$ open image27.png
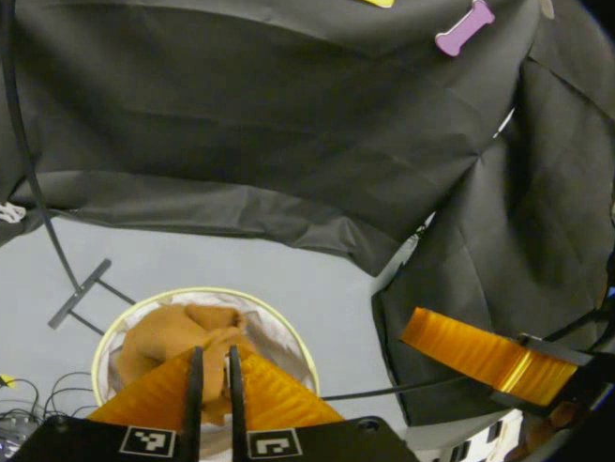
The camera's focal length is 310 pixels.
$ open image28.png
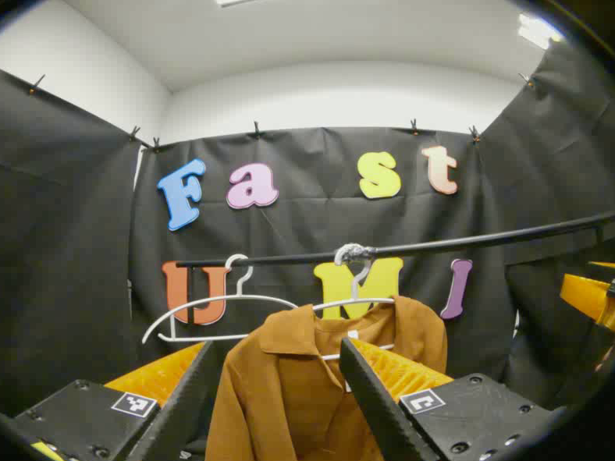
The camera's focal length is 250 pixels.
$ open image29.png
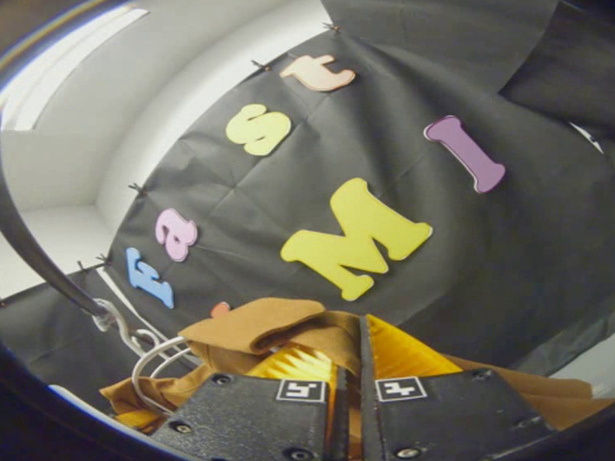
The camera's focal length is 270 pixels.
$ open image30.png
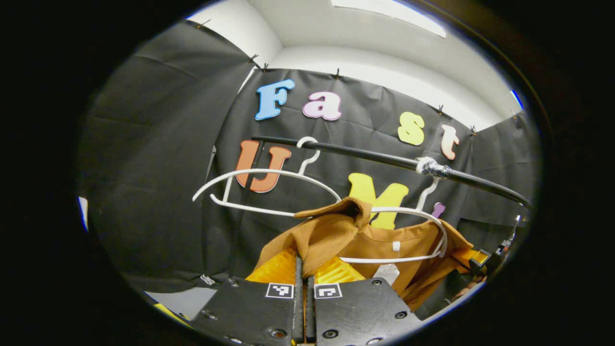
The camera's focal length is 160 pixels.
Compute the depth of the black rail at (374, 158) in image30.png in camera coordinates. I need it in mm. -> 221 millimetres.
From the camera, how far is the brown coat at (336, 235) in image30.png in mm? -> It's 113 millimetres away.
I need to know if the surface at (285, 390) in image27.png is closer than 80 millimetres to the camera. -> No.
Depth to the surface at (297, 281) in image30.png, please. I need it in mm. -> That's 68 millimetres.
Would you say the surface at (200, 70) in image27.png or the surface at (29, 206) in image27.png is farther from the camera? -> The surface at (29, 206) in image27.png, it's more distant.
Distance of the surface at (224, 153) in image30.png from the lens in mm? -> About 762 millimetres from the camera.
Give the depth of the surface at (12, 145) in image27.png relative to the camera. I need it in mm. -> Around 471 millimetres.
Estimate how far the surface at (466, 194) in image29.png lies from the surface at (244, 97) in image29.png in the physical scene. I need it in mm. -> Best guess: 898 millimetres.
